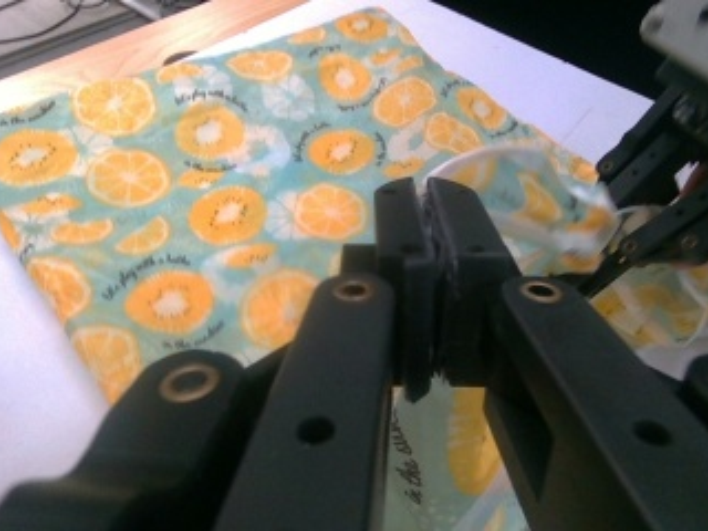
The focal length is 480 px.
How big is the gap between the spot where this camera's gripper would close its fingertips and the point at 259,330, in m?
0.170

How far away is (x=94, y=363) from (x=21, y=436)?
4.3 cm

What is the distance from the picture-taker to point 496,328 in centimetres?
8.3

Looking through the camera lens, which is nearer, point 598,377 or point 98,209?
point 598,377

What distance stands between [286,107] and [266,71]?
3.3 centimetres

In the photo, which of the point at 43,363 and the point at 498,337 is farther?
the point at 43,363

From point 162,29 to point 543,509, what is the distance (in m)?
0.548

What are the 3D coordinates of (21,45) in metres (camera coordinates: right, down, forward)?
(-0.949, -0.631, 1.436)

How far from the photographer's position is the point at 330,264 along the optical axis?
0.293 metres

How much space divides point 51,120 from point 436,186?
0.305 meters

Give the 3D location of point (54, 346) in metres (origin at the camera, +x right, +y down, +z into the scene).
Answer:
(-0.154, 0.042, 0.258)

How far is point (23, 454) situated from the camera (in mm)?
225

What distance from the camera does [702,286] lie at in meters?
0.254

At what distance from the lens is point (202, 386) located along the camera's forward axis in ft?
0.211

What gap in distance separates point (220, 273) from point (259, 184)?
0.076m

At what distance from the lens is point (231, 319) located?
0.262 metres

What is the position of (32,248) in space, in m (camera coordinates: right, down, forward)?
(-0.175, -0.009, 0.274)

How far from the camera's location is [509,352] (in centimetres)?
7.6

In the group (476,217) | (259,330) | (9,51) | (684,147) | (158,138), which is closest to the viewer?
(476,217)

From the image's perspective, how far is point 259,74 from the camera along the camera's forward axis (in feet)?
1.217

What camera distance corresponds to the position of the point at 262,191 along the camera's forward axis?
325 mm

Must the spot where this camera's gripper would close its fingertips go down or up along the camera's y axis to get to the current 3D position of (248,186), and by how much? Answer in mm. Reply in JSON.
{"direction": "up", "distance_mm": 48}

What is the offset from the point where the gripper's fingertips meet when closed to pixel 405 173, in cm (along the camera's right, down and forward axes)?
(2.6, -6.2, 23.7)

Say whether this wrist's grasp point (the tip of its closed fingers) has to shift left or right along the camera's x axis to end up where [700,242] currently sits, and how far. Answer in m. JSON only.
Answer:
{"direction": "right", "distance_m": 0.137}

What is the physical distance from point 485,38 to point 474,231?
47.1 cm

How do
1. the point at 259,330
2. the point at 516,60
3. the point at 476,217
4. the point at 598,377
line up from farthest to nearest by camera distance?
the point at 516,60, the point at 259,330, the point at 476,217, the point at 598,377

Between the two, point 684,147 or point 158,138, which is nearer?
point 684,147
